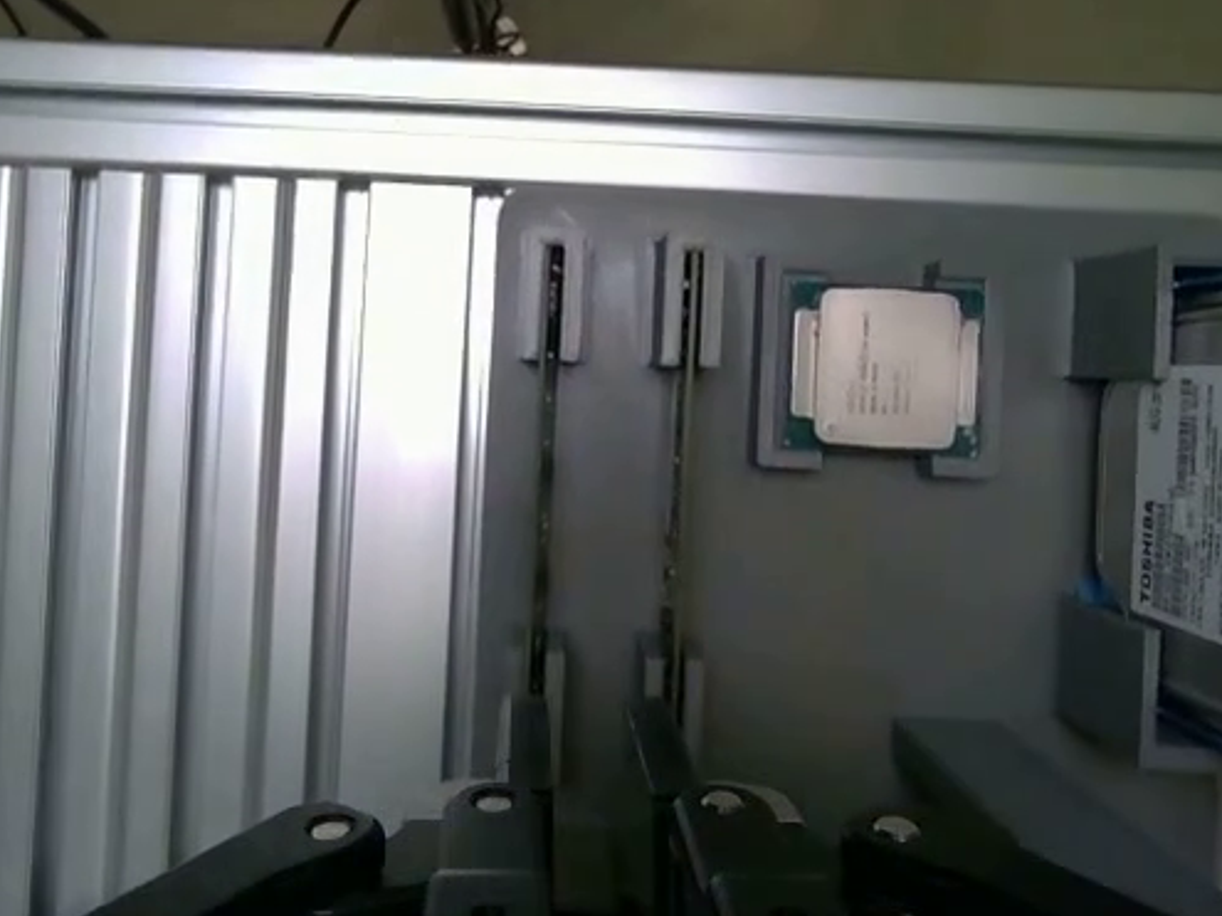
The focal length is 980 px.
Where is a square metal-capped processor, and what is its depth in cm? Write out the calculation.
Position in the image: (887, 371)
Opposite edges: (884, 447), (889, 289)
Size in the image = √((889 − 884)² + (447 − 289)²) = 158 px
Actual size ≈ 4.1 cm
Depth = focal length × actual size ÷ size in the image = 980 × 4.1 ÷ 158 = 25.4 cm
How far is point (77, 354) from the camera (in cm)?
28.4
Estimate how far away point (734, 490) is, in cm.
26.7
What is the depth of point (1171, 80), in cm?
109.8
